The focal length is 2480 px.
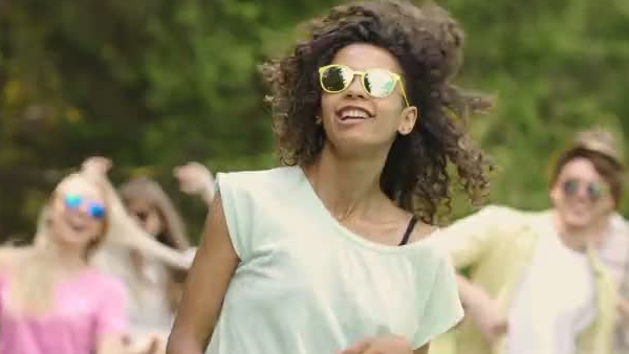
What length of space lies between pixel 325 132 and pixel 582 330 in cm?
477

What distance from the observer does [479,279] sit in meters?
10.3

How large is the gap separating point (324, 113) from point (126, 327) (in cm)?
510

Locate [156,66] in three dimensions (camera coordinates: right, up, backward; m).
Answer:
(-1.40, 0.98, -22.06)

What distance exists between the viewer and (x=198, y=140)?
73.1ft

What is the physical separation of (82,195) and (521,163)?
39.0 ft

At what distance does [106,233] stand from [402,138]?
5371mm

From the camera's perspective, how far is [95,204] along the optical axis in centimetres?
1117

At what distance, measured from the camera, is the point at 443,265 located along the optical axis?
6087 millimetres

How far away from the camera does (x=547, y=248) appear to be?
419 inches

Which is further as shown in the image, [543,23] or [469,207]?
[543,23]

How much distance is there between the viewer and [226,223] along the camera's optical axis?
584cm

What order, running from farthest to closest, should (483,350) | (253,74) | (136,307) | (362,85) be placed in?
(253,74) > (136,307) > (483,350) > (362,85)

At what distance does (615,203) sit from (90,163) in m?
2.54

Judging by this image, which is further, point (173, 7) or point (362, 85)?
point (173, 7)

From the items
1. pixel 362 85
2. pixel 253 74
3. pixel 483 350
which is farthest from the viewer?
pixel 253 74

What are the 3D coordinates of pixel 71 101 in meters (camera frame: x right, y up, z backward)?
(-2.29, 0.72, -23.39)

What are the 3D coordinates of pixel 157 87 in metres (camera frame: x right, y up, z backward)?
(-1.39, 0.79, -21.94)

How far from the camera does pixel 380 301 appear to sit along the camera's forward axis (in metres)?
5.82

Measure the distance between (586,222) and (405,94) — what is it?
5076mm

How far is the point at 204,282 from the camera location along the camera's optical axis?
585cm

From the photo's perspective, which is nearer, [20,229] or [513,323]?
[513,323]

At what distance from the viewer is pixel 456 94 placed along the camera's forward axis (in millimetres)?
6395
